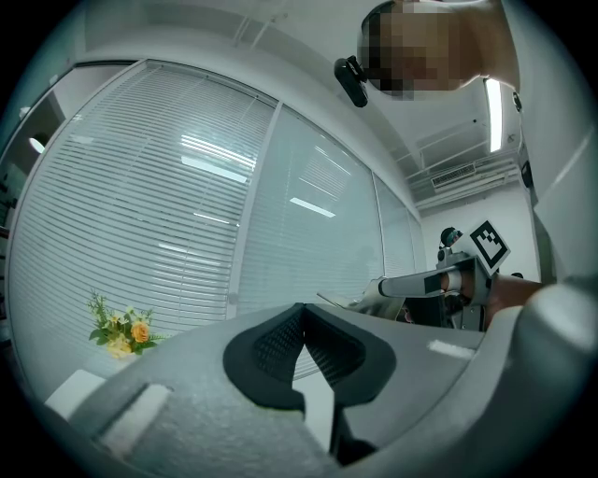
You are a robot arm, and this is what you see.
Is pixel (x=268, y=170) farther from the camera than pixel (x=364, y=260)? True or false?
false

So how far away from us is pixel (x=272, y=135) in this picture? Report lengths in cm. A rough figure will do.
68

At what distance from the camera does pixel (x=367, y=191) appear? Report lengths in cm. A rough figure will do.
114

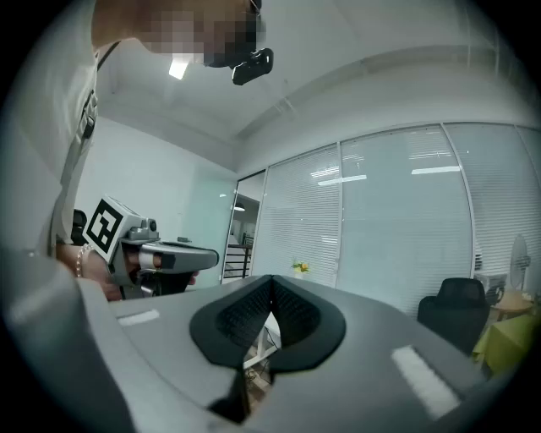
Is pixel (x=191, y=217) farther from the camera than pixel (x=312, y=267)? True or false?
true

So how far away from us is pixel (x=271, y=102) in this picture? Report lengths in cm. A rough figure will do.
184

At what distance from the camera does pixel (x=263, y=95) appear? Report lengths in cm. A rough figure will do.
171

